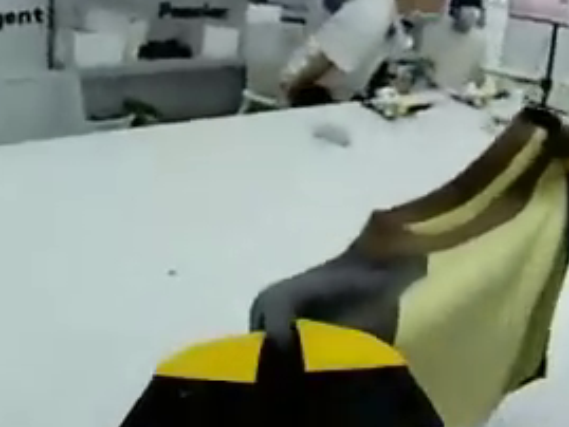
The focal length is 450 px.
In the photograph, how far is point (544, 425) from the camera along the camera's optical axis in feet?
1.334

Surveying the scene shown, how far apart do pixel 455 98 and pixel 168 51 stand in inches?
58.67

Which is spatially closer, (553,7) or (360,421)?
(360,421)

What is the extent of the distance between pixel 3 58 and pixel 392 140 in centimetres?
221.7

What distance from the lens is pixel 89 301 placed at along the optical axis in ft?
1.777

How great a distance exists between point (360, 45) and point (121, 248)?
1392 millimetres

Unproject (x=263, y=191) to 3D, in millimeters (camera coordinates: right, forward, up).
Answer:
(-41, 881, 43)

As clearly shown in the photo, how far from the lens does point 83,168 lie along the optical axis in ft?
2.878

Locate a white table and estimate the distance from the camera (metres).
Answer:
(47,254), 0.604 metres

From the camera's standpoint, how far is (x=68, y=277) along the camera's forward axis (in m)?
0.571

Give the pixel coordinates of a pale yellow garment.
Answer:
(481, 286)

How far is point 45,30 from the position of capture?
7.217 feet

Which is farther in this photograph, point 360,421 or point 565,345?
point 565,345

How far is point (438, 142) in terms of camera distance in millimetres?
1253

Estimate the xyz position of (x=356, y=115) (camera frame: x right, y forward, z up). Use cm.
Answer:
(23.7, 143.2, 31.7)

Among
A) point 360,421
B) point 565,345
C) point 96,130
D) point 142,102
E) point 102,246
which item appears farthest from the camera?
point 142,102

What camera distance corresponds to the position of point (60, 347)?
1.507 feet

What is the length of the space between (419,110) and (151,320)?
1.312m

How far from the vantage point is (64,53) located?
1.858m
